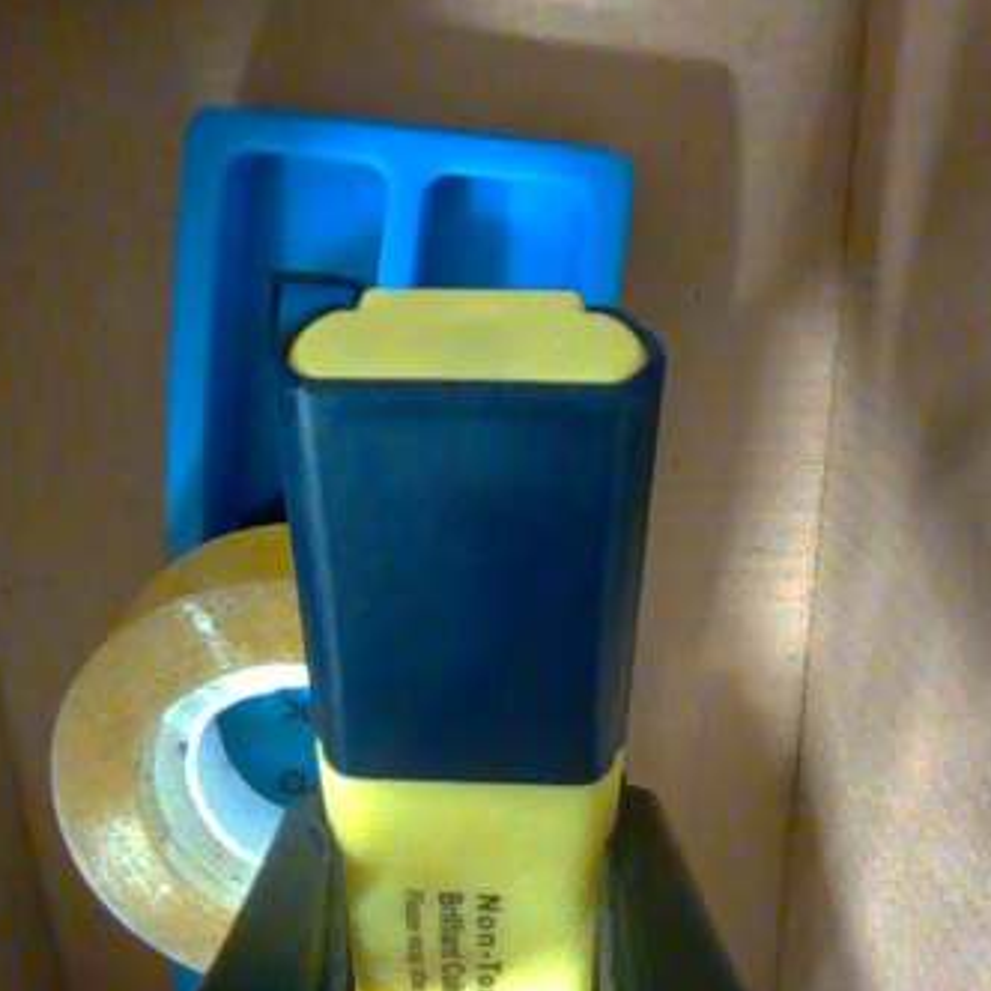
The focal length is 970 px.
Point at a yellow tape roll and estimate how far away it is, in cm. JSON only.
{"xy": [168, 825], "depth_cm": 11.3}
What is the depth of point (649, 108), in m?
0.128
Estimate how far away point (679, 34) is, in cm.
12.6
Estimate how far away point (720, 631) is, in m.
0.152
